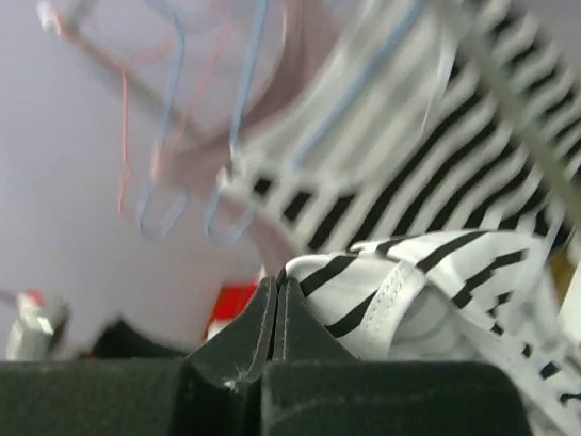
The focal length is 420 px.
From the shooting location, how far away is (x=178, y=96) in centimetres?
82.5

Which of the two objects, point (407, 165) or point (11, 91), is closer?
point (407, 165)

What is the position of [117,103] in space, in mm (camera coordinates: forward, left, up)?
(763, 311, 205)

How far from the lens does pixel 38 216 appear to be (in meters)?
0.712

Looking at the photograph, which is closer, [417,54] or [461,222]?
[417,54]

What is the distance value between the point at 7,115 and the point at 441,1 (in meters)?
0.675

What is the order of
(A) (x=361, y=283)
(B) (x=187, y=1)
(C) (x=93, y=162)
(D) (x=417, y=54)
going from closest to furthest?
1. (A) (x=361, y=283)
2. (D) (x=417, y=54)
3. (C) (x=93, y=162)
4. (B) (x=187, y=1)

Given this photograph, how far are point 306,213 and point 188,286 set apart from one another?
60.8 centimetres

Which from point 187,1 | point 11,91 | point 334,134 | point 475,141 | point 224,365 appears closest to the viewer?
point 224,365

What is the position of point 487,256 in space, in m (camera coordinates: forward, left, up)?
(0.174, -0.083, -0.016)

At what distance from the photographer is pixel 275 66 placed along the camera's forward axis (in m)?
0.489

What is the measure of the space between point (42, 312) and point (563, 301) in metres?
0.539

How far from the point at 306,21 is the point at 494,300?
17.18 inches

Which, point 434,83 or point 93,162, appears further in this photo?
point 93,162

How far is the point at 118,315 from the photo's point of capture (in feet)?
2.645

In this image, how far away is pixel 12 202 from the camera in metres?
0.687

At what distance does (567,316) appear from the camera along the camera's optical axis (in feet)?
1.474

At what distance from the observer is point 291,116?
36.8cm

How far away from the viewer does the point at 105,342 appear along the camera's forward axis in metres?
0.418

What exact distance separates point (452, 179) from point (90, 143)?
24.47 inches

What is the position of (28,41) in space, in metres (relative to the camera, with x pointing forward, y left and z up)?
(0.677, 0.419, 0.282)

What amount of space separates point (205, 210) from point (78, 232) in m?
0.245

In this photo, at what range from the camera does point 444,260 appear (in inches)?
6.62
